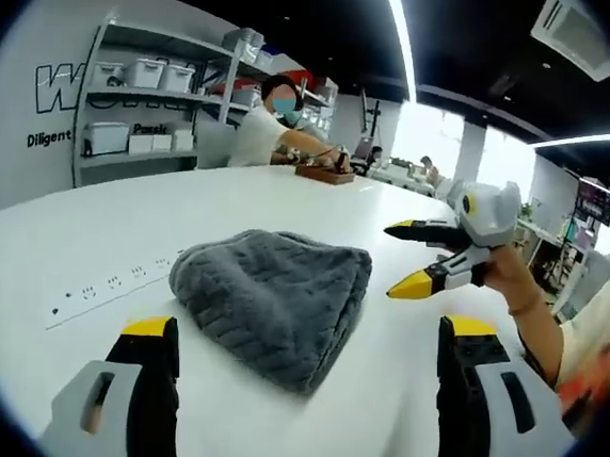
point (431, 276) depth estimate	203 mm
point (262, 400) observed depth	146 mm
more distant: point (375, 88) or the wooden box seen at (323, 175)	Point (375, 88)
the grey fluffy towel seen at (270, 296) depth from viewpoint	212 mm
